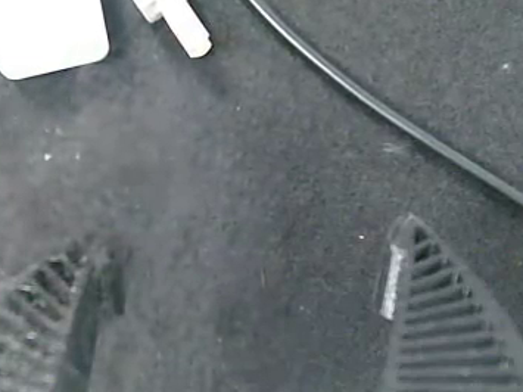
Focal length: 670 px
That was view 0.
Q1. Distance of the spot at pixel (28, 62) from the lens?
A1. 6.6 inches

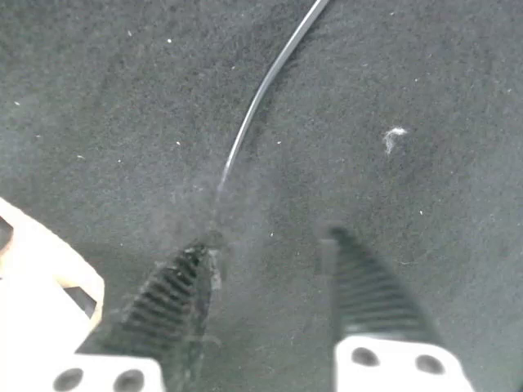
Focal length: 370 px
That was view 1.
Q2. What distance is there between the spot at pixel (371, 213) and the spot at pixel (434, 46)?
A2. 3.3 inches

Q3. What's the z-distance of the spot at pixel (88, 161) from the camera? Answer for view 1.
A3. 6.3 inches

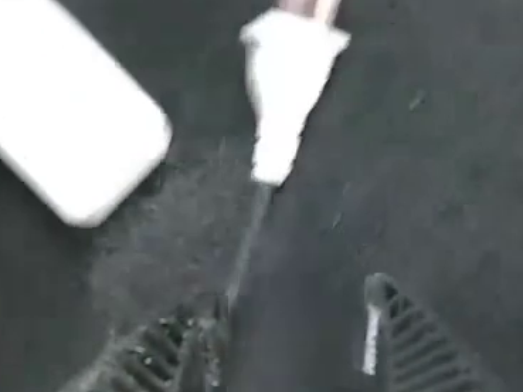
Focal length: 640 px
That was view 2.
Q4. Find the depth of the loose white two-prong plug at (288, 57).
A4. 6.8 inches

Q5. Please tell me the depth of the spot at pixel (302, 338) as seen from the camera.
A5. 6.9 inches

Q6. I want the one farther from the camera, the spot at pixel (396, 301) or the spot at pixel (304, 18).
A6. The spot at pixel (304, 18)

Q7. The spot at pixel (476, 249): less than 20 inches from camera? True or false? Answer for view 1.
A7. True

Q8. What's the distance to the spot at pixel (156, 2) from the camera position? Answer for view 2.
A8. 6.8 inches

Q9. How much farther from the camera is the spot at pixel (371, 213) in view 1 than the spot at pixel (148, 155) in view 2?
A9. 1.6 inches

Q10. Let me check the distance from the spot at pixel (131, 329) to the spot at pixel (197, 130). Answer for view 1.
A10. 3.8 inches

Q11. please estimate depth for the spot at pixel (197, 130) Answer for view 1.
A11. 6.4 inches

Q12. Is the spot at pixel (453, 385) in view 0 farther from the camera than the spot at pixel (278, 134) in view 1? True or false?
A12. False

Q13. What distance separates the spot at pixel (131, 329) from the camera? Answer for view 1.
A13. 3.4 inches

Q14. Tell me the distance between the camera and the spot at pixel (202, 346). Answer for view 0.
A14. 6.6 inches

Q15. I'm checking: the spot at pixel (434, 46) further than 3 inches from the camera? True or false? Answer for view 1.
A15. True

